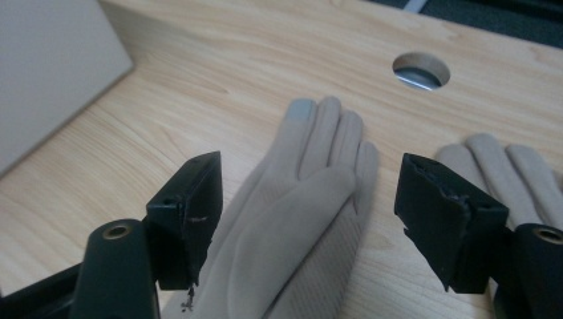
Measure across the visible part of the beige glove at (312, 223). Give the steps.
Real size ≈ 8.4 cm
Opposite edges: (234, 198), (357, 238)
Size in pixels = √((357 − 234)² + (238 − 198)²) = 129 px
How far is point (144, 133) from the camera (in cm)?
22.9
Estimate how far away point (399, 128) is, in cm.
22.5
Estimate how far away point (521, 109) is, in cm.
23.1
